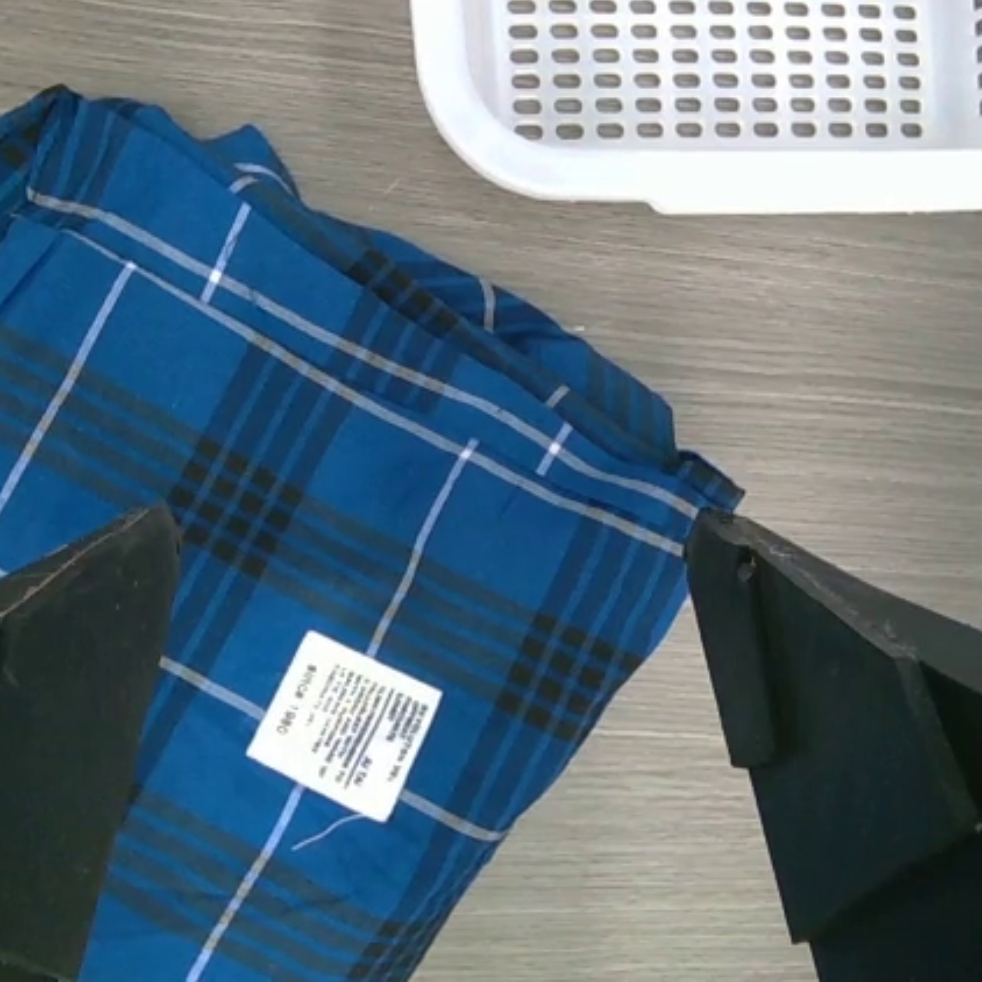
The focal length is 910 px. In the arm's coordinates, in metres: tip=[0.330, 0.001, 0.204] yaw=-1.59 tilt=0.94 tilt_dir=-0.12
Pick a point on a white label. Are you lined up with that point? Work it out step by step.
White label: pixel (343, 731)
Going straight down, the gripper lands at: (378, 504)
Offset right in the picture ≈ -0.012 m
Offset up in the picture ≈ -0.076 m
Picture right, in the arm's axes = (cos(yaw), sin(yaw)) = (cos(-1.59), sin(-1.59)) = (-0.019, -1.000)
Picture up, in the arm's axes = (-sin(yaw), cos(yaw)) = (1.000, -0.019)
Move = offset right · picture right + offset up · picture up = -0.012 · (-0.019, -1.000) + (-0.076) · (1.000, -0.019) = (-0.076, 0.013) m
New position = tip + move = (0.330, 0.001) + (-0.076, 0.013) = (0.254, 0.014) m
Distance to move = √((-0.076)² + 0.013²) = 0.077 m
Lined up (within 0.02 m)? 0.077 ≥ 0.02, so no
